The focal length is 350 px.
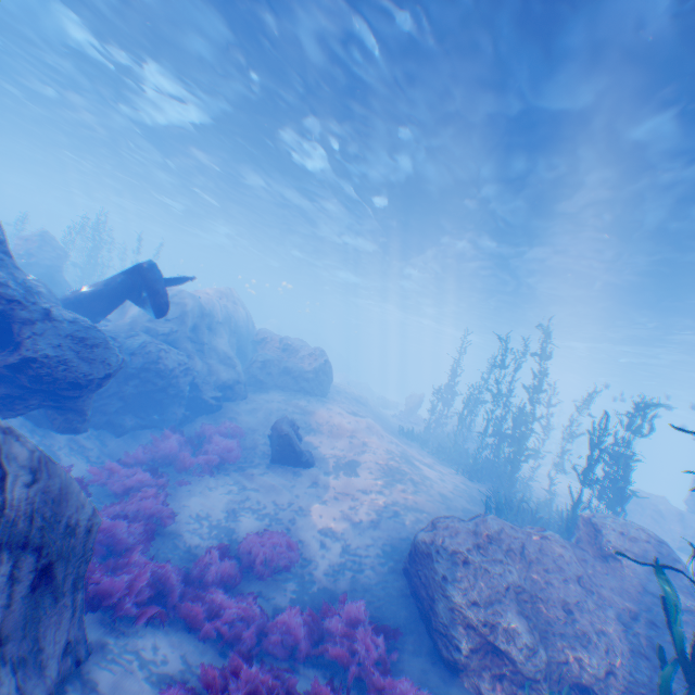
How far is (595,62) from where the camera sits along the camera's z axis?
29.5 feet

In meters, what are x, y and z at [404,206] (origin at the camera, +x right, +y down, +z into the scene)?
(3.25, -8.02, 19.81)

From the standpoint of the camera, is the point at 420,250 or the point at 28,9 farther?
the point at 420,250

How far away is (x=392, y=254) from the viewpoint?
28156 mm

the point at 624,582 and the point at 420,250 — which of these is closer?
the point at 624,582

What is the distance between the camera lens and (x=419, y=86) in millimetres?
11531

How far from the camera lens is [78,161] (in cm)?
3225

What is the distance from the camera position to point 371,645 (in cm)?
630

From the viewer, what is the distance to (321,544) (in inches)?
380

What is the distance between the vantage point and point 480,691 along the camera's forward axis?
6168mm

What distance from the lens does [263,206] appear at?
2752 cm

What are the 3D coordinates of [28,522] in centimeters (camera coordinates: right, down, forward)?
(-336, 185, 367)

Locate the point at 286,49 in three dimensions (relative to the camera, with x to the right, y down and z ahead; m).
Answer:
(-2.10, -10.21, 11.91)

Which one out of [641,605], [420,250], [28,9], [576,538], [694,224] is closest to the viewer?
[641,605]

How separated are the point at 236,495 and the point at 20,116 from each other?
34386 mm

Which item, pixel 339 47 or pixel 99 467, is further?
pixel 339 47

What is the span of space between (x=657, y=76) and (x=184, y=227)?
46.6 m

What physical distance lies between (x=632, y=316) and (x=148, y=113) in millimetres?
32943

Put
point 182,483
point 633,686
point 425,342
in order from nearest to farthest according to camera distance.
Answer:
point 633,686 → point 182,483 → point 425,342

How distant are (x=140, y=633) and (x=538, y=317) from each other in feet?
110

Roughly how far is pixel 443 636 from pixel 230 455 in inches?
337

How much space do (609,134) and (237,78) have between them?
13.8 meters

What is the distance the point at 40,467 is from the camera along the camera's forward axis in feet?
13.0
